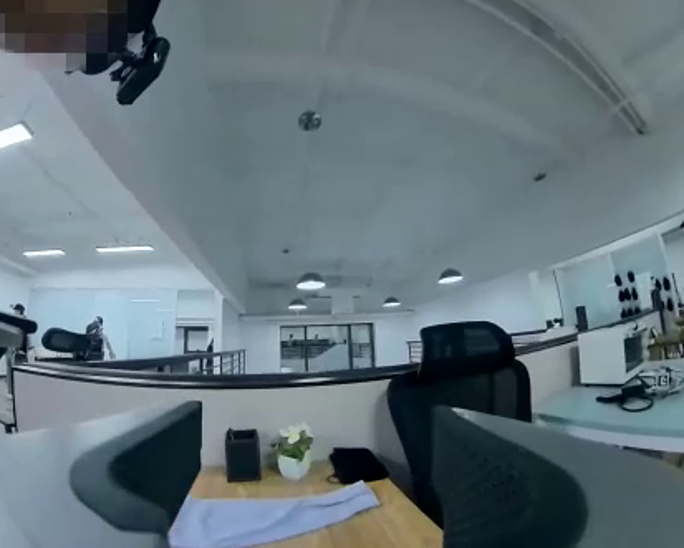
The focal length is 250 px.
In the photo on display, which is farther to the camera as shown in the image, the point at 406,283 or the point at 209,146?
the point at 406,283

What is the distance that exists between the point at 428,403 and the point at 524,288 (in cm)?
567.8

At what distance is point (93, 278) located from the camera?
13.454 ft

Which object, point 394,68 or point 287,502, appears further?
point 394,68

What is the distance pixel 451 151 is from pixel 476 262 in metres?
3.282

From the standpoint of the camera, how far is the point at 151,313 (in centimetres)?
441.7

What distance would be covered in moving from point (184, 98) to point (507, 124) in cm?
364.4

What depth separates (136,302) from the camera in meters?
4.366

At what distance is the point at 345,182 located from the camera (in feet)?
12.295

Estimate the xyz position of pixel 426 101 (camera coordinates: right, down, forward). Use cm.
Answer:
(97.6, -191.3, 247.4)

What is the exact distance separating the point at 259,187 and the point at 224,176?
1.830 feet

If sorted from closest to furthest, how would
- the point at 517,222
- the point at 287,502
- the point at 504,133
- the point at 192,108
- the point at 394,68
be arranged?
the point at 287,502
the point at 192,108
the point at 394,68
the point at 504,133
the point at 517,222

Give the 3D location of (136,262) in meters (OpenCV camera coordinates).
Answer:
(-4.638, -0.314, 4.596)

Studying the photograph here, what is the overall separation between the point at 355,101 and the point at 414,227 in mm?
3209

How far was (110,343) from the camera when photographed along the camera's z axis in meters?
3.855

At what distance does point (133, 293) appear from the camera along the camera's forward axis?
4384mm

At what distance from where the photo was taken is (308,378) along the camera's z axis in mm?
732

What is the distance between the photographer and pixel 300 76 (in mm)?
2094

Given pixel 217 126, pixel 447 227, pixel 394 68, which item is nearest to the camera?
pixel 394 68

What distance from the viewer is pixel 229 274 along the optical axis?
4311mm

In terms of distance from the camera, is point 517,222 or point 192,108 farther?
point 517,222

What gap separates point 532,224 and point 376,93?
403.4 cm

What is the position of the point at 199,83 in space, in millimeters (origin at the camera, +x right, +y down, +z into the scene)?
(-1313, -1873, 1859)
